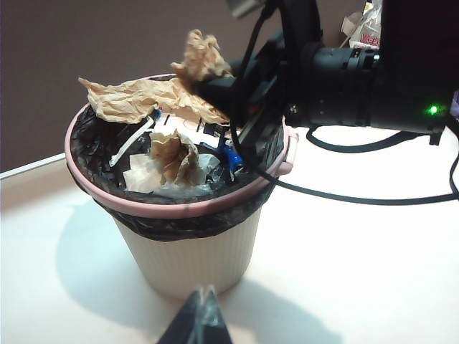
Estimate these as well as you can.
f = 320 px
(1) How far would the fingers have to move in a straight line to touch the can @ (194, 259)?
Solution: 30.6cm
(2) How far ahead of your fingertips is the paper wad @ (202, 58), counting only the way the gripper faces?
Solution: 23.0cm
(3) Does the direction the gripper faces take it within 2cm of the paper wad @ (202, 58)?
Solution: No
